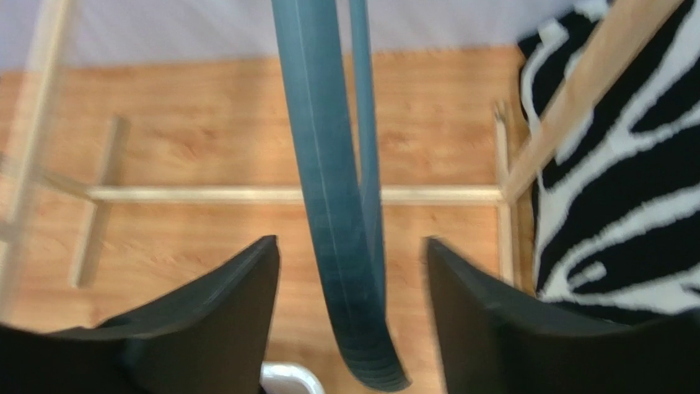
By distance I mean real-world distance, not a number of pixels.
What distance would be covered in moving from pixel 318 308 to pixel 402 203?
0.179 meters

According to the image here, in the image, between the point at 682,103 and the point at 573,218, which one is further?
the point at 573,218

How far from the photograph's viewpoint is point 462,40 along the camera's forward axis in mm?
583

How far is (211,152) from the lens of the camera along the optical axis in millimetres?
620

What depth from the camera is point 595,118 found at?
381mm

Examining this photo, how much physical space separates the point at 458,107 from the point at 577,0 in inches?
7.45

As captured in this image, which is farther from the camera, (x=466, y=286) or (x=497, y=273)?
(x=497, y=273)

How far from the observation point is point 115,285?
0.587 metres

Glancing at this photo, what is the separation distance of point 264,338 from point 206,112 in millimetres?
586

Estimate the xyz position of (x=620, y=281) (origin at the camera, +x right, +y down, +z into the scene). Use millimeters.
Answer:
(226, 71, 329)

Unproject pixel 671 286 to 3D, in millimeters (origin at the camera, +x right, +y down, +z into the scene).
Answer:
(245, 68, 298)

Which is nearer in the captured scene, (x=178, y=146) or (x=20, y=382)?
(x=20, y=382)

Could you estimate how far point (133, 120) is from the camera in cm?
66.5

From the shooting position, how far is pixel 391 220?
54.0 cm

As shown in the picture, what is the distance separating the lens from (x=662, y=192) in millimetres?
315

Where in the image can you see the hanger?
(319, 145)

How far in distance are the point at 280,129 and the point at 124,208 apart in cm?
27.4

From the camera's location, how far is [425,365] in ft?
1.585
